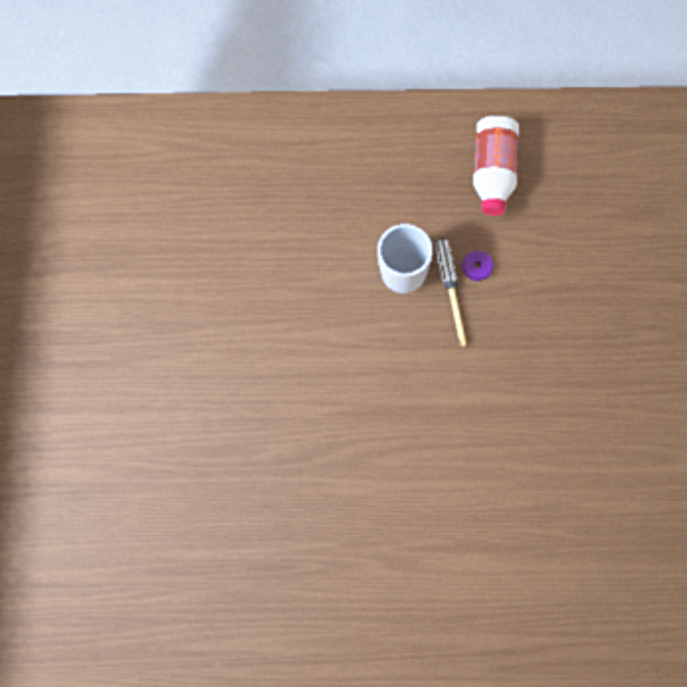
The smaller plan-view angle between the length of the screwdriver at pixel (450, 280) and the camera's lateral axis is 80 deg.
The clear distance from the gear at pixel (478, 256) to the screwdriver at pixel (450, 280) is 1.0 centimeters.
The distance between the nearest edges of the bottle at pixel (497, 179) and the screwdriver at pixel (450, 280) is 5.8 centimeters.
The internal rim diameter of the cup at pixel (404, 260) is 5.9 centimeters.
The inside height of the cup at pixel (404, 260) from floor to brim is 8.8 centimeters.
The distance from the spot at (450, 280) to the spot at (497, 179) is 14.2 centimeters.
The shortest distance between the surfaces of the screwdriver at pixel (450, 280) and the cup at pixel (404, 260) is 1.7 centimeters.
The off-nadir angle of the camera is 12 deg.
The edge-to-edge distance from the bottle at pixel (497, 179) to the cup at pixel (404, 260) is 9.5 centimeters.
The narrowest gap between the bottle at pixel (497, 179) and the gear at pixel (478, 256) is 4.9 centimeters.
